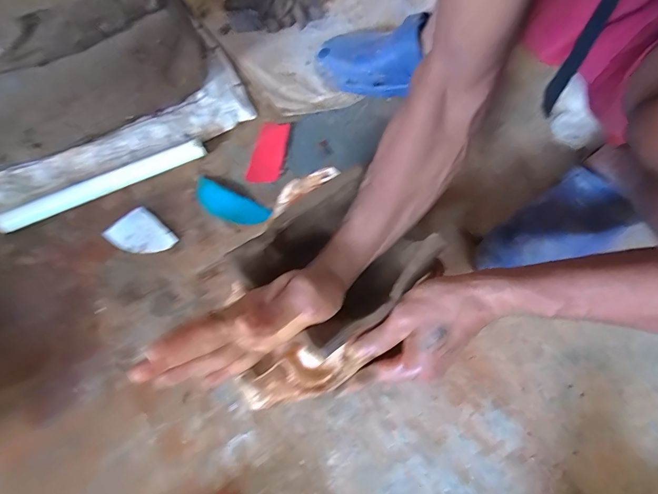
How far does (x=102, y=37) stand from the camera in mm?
420

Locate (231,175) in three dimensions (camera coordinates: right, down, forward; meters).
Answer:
(-0.136, -0.101, 0.510)

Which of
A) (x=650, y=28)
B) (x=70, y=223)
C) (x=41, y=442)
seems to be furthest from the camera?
(x=70, y=223)

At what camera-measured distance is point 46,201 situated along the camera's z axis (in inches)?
18.22

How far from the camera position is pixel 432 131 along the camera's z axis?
1.142ft

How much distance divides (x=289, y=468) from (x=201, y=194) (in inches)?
13.60

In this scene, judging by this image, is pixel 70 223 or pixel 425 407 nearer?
pixel 425 407

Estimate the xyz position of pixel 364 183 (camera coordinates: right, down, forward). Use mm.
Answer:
(36, -65, 372)

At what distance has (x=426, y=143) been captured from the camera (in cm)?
35.0

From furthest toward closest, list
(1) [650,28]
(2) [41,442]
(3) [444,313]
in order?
(2) [41,442] → (1) [650,28] → (3) [444,313]

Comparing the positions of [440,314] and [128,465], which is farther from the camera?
[128,465]

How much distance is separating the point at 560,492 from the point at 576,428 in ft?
0.212

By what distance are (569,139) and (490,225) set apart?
0.178 meters

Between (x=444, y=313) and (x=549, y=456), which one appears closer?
(x=444, y=313)

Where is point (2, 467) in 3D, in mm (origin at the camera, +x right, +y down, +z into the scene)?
(-318, 215, 355)

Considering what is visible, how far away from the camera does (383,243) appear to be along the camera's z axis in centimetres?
36.0

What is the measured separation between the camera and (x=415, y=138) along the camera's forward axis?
1.150 ft

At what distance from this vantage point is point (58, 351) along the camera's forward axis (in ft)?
1.334

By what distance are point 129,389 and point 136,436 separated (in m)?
0.049

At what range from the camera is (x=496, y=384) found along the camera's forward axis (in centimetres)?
39.7

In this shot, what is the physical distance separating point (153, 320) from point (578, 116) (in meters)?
0.630

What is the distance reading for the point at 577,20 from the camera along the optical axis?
1.296 feet

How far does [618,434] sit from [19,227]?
74.2 centimetres
